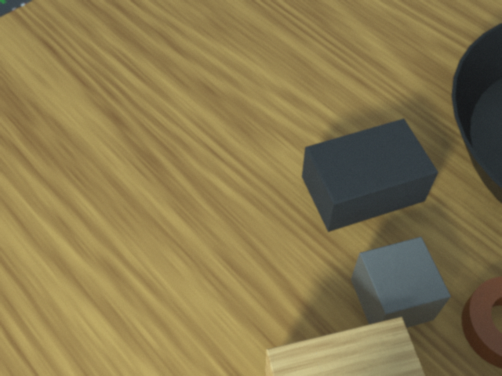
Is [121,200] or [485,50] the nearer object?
[121,200]

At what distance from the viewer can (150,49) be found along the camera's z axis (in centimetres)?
55.6

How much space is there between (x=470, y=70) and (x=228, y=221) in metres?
0.242

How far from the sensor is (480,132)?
493 mm

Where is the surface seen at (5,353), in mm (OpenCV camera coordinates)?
(-168, 114, 398)

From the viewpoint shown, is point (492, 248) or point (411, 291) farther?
point (492, 248)

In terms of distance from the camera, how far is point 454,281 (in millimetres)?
424

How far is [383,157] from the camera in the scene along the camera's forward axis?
0.431 meters

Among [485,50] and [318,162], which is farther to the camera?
[485,50]

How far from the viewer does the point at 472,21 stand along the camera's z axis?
0.573 metres

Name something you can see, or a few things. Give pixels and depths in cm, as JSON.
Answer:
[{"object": "block", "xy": [399, 283], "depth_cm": 37.5}]

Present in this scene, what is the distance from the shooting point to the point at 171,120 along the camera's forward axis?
50.9 cm

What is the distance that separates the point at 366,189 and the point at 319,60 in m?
0.178

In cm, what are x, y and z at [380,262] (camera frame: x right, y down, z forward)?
(8.6, 4.9, 38.3)

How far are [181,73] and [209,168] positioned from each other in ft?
0.368

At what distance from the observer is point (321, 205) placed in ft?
1.444

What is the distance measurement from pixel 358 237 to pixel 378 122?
11.7cm

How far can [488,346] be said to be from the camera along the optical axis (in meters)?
0.378
